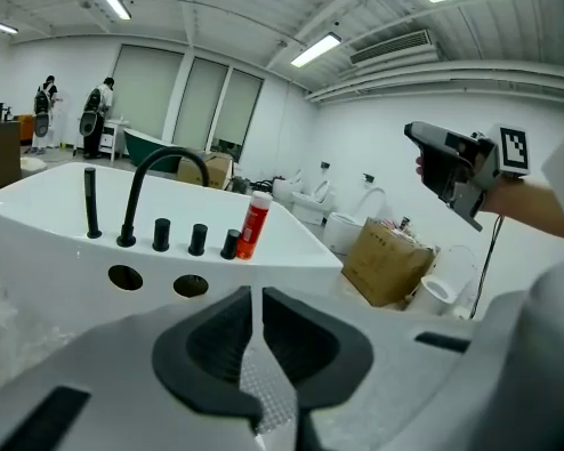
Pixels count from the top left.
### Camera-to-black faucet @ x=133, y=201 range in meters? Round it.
0.3

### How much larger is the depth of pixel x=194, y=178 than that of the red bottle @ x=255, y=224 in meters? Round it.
1.9

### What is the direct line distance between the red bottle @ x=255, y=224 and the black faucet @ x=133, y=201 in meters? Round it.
0.3

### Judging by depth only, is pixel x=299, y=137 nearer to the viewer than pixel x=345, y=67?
no

